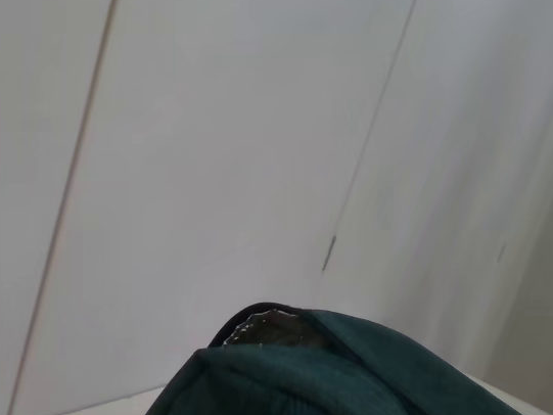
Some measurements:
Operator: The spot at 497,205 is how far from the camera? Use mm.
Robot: 1171
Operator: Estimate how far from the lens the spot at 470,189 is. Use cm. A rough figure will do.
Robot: 101
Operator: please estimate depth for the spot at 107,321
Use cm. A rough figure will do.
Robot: 46
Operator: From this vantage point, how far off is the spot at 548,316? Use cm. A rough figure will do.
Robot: 156
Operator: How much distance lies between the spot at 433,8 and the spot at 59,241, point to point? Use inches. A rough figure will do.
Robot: 19
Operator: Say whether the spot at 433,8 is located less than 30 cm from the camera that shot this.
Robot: Nope
